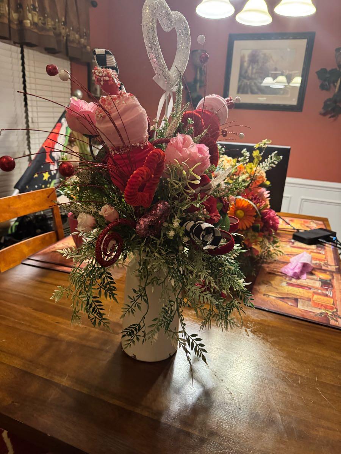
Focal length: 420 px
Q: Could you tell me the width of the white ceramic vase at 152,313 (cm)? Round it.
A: Close to 12 cm.
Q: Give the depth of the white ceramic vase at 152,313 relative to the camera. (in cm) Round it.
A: Estimated at 89 cm.
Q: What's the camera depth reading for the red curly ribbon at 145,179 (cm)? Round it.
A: Close to 73 cm.
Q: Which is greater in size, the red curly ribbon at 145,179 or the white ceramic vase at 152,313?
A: the white ceramic vase
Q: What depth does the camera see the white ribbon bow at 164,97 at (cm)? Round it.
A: 95 cm.
